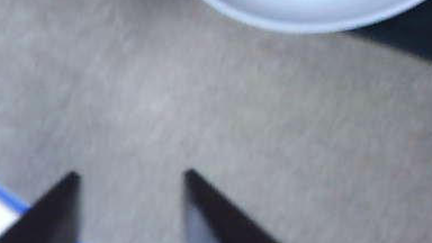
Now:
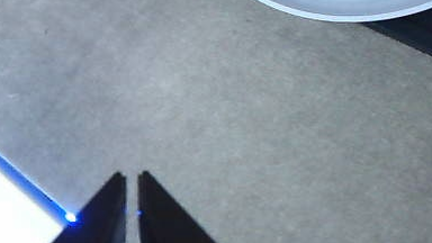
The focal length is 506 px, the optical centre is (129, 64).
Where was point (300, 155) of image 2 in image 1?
[294, 164]
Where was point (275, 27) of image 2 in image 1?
[256, 40]
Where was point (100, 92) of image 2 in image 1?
[94, 120]
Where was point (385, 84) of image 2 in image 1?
[368, 87]
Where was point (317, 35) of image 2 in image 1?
[298, 44]
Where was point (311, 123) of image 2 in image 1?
[300, 131]
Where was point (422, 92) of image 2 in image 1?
[405, 91]
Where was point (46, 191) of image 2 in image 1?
hidden
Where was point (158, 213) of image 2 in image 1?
on the gripper
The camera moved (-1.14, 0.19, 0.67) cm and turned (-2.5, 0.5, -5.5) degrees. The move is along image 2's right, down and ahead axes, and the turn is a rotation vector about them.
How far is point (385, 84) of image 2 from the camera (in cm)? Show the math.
In image 1: (368, 87)
Lens distortion: small
With the camera's turn undone = (368, 87) rotated by (2.5, -0.5, 5.5) degrees = (360, 87)
Shift in x = 360 - 385 = -25 px
Pixels from centre = 360 - 129 = 231 px
Depth = (focal length * move right - pixels from centre * move ahead) / shift = (506 * (-1.14) - 231 * 0.67) / (-25) = (-576.84 - 154.77) / (-25) = -731.61 / (-25) = 29.3 cm
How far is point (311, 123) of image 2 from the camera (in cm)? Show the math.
In image 1: (300, 131)
Lens distortion: small
With the camera's turn undone = (300, 131) rotated by (2.5, -0.5, 5.5) degrees = (288, 124)
Shift in x = 288 - 311 = -23 px
Pixels from centre = 288 - 129 = 159 px
Depth = (focal length * move right - pixels from centre * move ahead) / shift = (506 * (-1.14) - 159 * 0.67) / (-23) = (-576.84 - 106.53) / (-23) = -683.37 / (-23) = 29.7 cm
